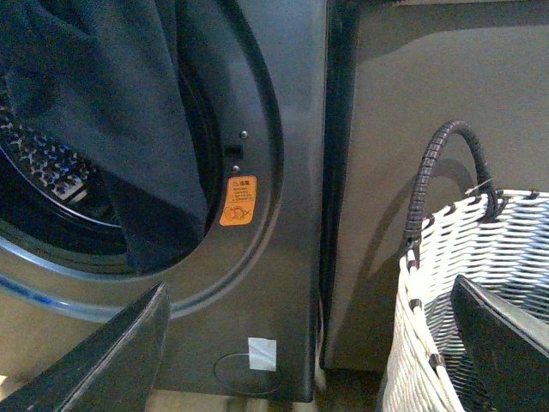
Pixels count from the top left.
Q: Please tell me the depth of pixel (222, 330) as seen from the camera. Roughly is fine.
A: ~49 cm
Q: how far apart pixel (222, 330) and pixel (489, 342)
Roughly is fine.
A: ~45 cm
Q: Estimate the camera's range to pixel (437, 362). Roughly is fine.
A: ~17 cm
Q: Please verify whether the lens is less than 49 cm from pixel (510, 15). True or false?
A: true
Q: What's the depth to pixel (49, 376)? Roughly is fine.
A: ~7 cm
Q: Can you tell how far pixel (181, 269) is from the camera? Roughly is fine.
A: ~43 cm
